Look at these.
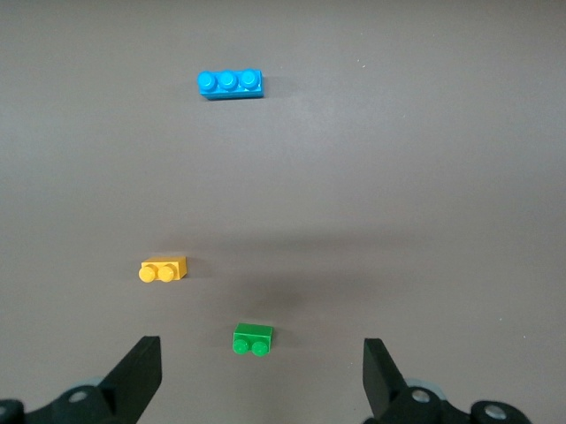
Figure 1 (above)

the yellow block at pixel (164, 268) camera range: 548 mm
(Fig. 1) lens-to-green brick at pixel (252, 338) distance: 569 mm
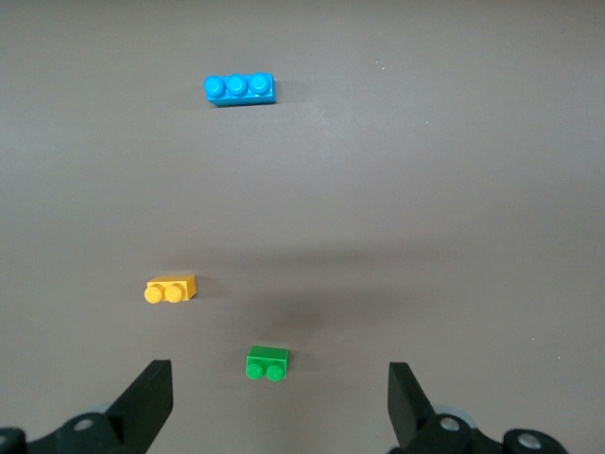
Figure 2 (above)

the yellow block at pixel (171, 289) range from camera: 547 mm
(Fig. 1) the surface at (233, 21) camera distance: 535 mm
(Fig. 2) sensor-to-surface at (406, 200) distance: 560 mm
